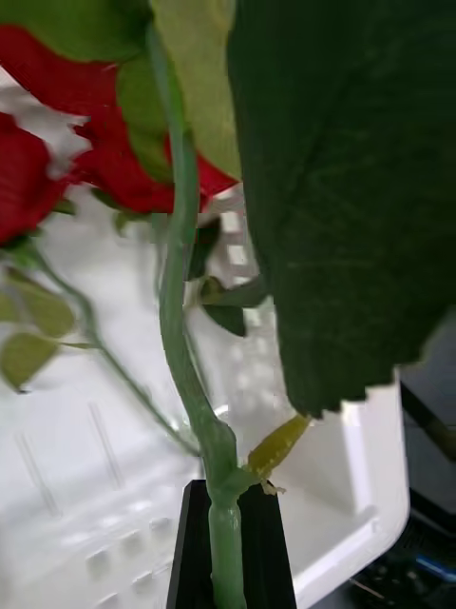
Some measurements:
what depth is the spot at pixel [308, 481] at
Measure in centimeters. 29.3 cm.
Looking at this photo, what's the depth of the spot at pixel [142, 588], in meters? 0.255 m.
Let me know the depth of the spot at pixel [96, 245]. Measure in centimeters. 26.0 cm.
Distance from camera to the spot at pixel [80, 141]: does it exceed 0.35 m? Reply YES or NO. NO.
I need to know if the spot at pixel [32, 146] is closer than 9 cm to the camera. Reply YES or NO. NO.
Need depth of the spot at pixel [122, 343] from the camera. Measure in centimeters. 27.6 cm.
